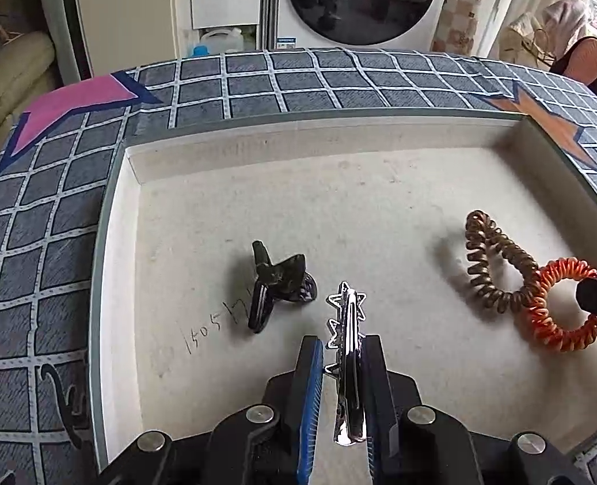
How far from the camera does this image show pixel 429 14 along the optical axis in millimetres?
1035

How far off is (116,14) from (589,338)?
1.045 meters

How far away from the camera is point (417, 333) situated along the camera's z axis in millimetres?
156

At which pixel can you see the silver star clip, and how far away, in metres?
[348, 357], 0.113 metres

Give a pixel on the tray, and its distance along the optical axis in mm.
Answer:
[120,265], 159 mm

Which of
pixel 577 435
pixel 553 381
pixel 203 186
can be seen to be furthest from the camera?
pixel 203 186

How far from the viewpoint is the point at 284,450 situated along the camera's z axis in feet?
0.219

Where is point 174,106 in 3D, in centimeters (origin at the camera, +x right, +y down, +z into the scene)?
(-10.5, -11.2, 26.8)

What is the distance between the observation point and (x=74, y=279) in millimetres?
171

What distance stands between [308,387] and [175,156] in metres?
0.165

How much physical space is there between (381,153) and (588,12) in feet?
3.443

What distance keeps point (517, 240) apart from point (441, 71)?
235mm

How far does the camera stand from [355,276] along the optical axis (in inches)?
6.84

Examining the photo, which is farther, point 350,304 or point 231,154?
point 231,154

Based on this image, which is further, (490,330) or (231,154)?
(231,154)

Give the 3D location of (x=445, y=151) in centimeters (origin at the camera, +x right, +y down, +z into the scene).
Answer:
(10.7, -6.9, 24.1)

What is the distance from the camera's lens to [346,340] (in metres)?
0.123

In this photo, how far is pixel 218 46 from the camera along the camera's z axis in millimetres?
1085

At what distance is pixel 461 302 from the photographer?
16.6 cm
